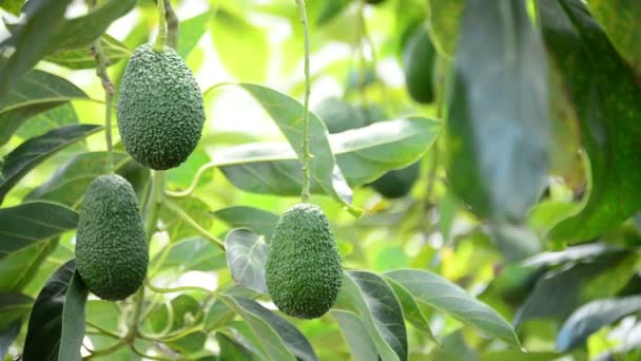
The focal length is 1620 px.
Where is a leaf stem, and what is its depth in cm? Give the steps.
Position in the image: (194, 224)
Edges: (166, 201), (224, 249)
Size in the image = sqrt((224 - 166)^2 + (249 - 201)^2) = 75 px
True size: about 6.3 cm
Distance from the camera = focal length * true size / size in the image = 1620 * 6.3 / 75 = 136.1 cm
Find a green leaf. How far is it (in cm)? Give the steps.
Position in the image: (347, 150)
Edges: (227, 175), (435, 137)
Size in the image = sqrt((435 - 227)^2 + (175 - 137)^2) = 211 px
True size: about 18.5 cm
Distance from the camera = focal length * true size / size in the image = 1620 * 18.5 / 211 = 142.0 cm
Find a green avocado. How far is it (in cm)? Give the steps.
Position in the image: (159, 109)
Edges: (149, 43), (163, 169)
Size in the image = sqrt((163 - 149)^2 + (169 - 43)^2) = 127 px
True size: about 9.2 cm
Distance from the camera = focal length * true size / size in the image = 1620 * 9.2 / 127 = 117.4 cm
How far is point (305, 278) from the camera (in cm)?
120.3
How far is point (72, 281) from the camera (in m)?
1.238
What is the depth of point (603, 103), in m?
1.154
